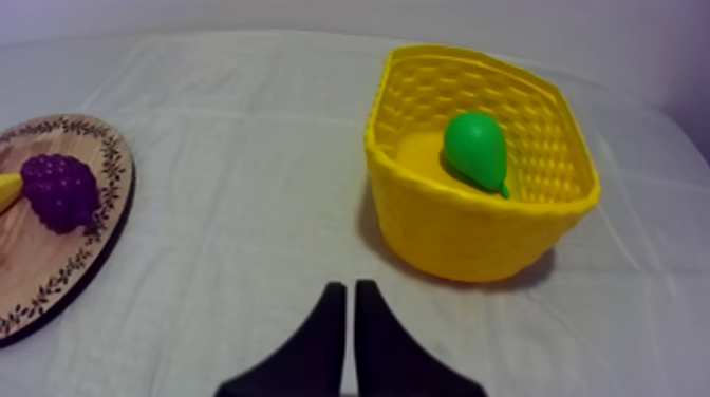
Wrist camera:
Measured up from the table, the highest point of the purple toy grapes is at five centimetres.
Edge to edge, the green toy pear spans six centimetres.
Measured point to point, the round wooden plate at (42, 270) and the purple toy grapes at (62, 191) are seven centimetres apart.
